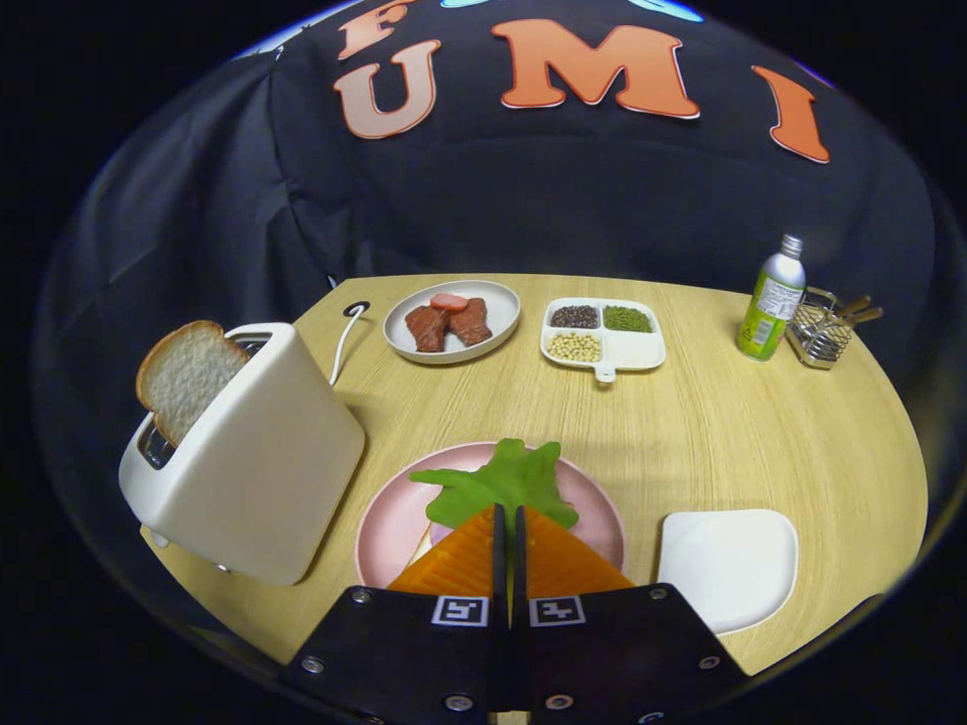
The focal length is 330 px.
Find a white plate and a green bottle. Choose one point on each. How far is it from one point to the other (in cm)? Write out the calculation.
White plate: at (500, 298), depth ≈ 50.4 cm
Green bottle: at (782, 278), depth ≈ 28.0 cm
Gap in the image plane ≈ 34.4 cm
Depth gap = 50.4 - 28.0 = 22.4 cm
Distance = √(gap in the image plane² + depth gap²) = √(34.4² + 22.4²) = 41.1 cm
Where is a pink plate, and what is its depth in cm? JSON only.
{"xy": [393, 525], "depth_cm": 22.9}
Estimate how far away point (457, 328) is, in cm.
44.7
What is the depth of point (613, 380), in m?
0.336
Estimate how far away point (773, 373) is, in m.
0.345
